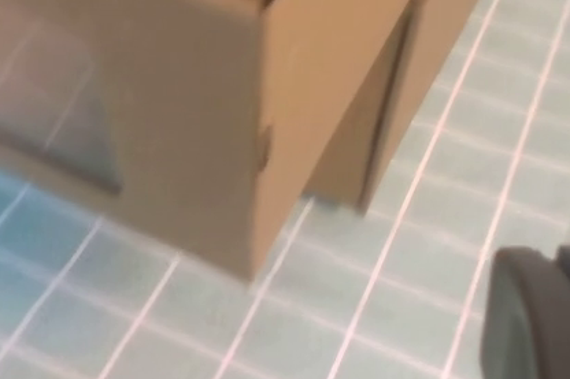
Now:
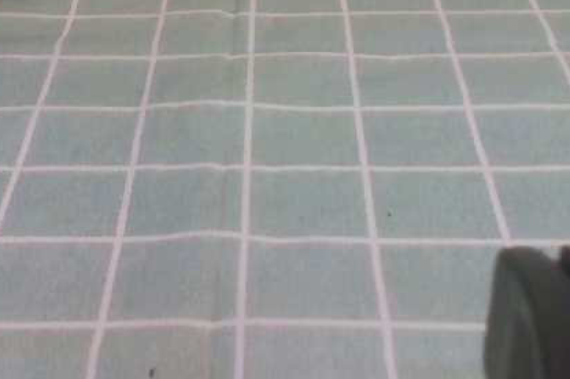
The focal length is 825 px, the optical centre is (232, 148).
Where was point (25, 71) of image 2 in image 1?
[317, 343]
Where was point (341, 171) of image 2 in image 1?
out of view
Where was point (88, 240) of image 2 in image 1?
out of view
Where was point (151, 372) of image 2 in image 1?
out of view
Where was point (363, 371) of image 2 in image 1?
out of view
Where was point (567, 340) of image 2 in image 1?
on the gripper
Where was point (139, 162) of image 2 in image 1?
out of view
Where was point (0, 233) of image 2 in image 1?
out of view
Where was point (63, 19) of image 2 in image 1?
[368, 277]
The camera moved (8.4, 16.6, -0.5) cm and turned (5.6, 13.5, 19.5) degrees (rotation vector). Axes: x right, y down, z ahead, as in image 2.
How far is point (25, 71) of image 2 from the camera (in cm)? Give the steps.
Same point in image 1: (317, 343)
Lens distortion: small
Without the rotation = (317, 343) rotated by (-5.6, -13.5, -19.5) degrees = (201, 420)
Disparity in y = 420 - 71 = 349 px
Pixels from centre = 420 - 148 = 272 px
Depth = (focal length * move down - pixels from centre * move ahead) / disparity = (825 * 16.6 - 272 * (-0.5)) / 349 = (13695 - (-136)) / 349 = 13831 / 349 = 39.6 cm
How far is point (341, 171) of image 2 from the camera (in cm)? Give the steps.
Same point in image 1: out of view, so can't triangulate
Depth by eye ~ 33.5 cm
